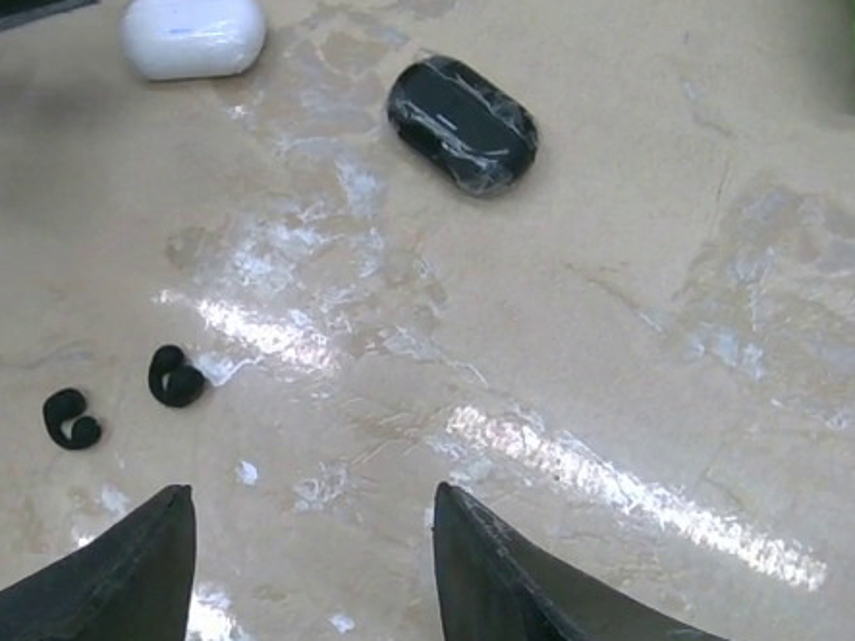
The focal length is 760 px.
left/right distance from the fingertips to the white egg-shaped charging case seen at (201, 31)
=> With respect to the gripper tips, the lateral displacement of the white egg-shaped charging case seen at (201, 31) is 5.0 cm to the left.
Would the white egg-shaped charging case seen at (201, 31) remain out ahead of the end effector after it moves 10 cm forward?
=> yes
